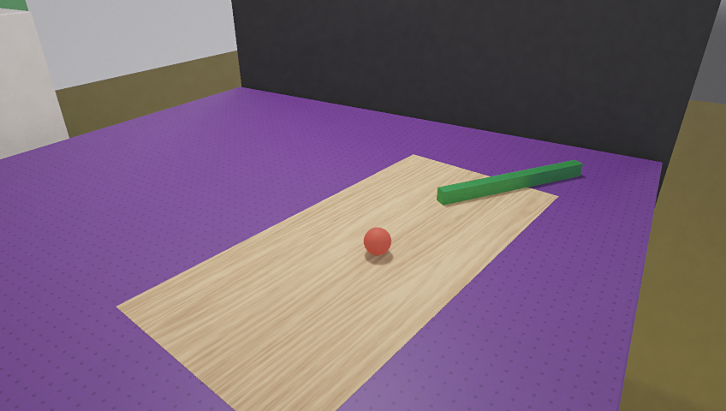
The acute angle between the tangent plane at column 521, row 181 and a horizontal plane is 90 deg.
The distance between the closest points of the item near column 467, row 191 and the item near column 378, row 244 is 14 cm.
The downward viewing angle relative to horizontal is 28 deg.
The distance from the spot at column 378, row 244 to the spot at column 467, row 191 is 20 cm.
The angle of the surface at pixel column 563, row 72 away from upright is 0 deg.
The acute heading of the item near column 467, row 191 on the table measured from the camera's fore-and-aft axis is 67 deg.
